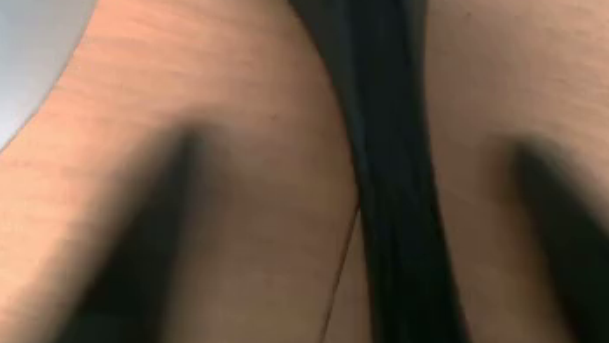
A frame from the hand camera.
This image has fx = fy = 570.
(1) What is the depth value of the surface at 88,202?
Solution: Around 13.7 cm
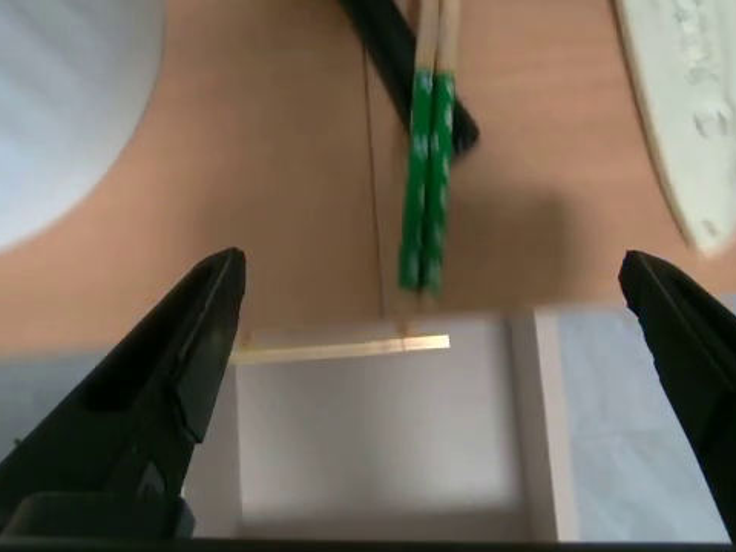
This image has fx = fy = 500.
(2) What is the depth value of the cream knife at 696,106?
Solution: Around 15.2 cm
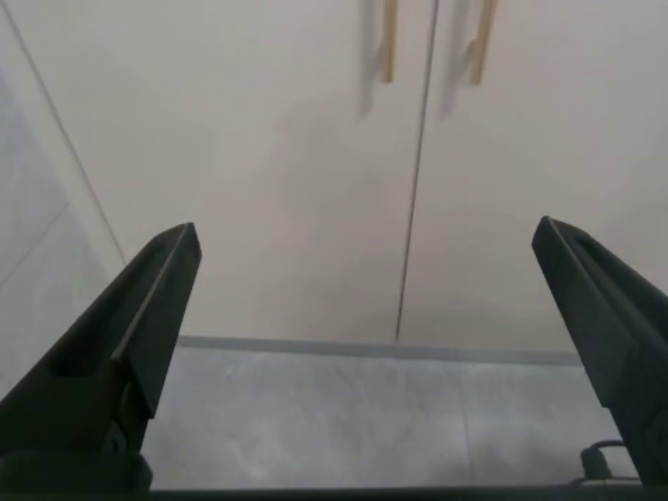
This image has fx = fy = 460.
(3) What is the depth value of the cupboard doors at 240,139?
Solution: Around 45.4 cm
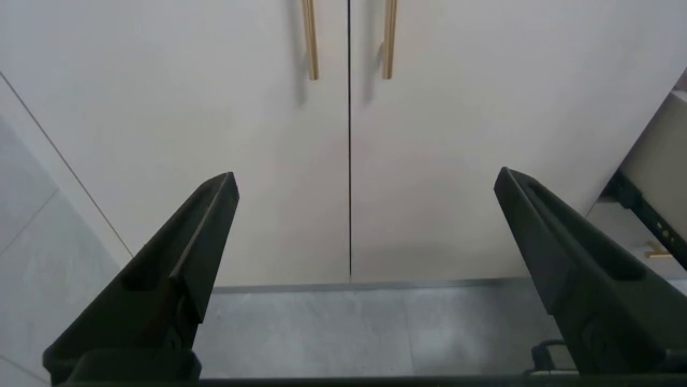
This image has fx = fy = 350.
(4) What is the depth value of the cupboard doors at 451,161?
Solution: Around 44.1 cm
